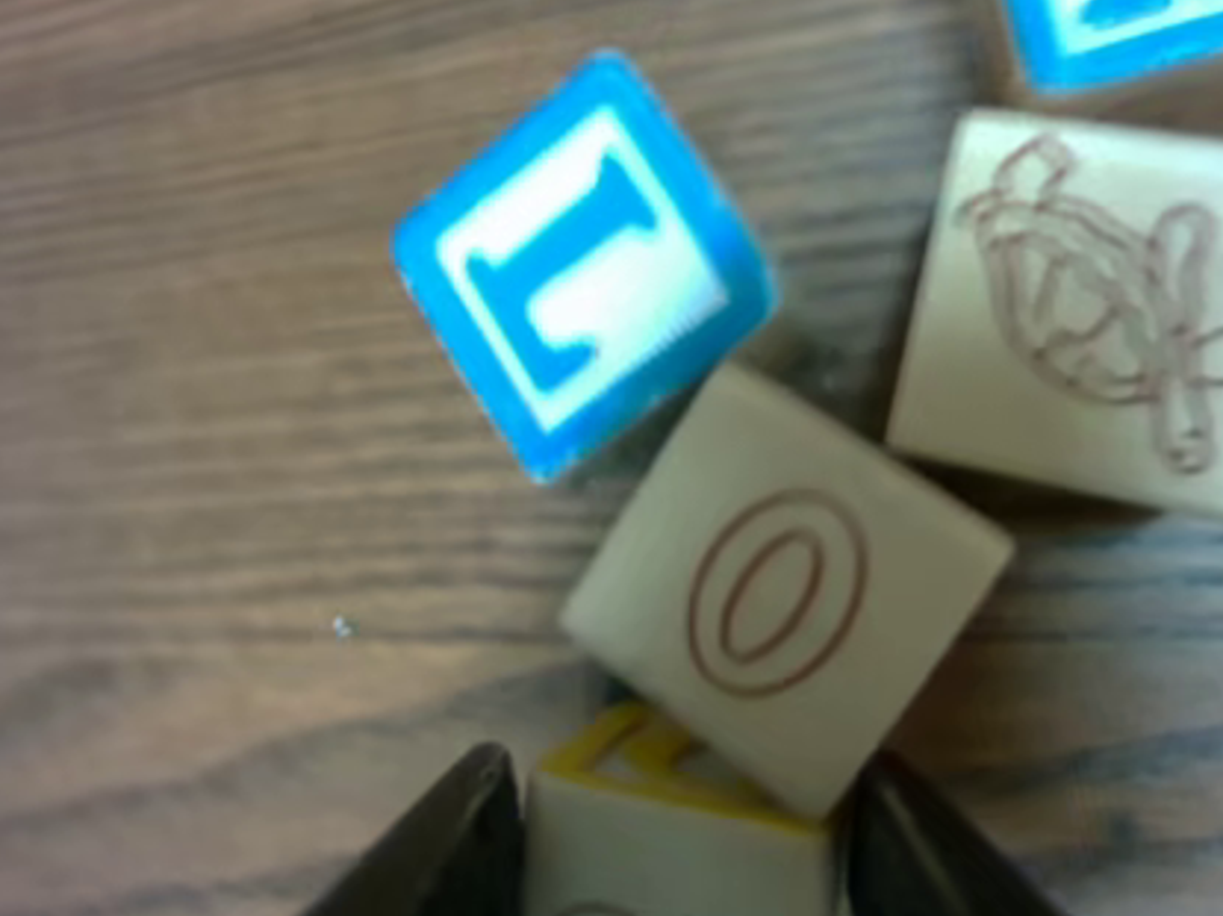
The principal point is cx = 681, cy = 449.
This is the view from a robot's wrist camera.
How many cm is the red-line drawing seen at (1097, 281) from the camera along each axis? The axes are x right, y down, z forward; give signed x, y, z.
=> [3.4, -1.4, 7.8]
